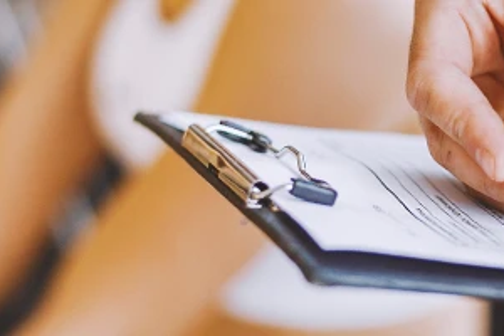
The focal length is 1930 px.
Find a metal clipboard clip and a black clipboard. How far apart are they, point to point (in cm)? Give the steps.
Metal clipboard clip: at (242, 172), depth ≈ 76.8 cm
Black clipboard: at (498, 281), depth ≈ 72.2 cm
Difference across the image ≈ 10.8 cm
Depth difference = 76.8 − 72.2 = 4.6 cm
Distance = √(difference across the image² + depth difference²) = √(10.8² + 4.6²) = 11.7 cm
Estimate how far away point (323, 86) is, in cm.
109.7
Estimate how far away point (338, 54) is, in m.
1.09
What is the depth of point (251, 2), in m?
1.11
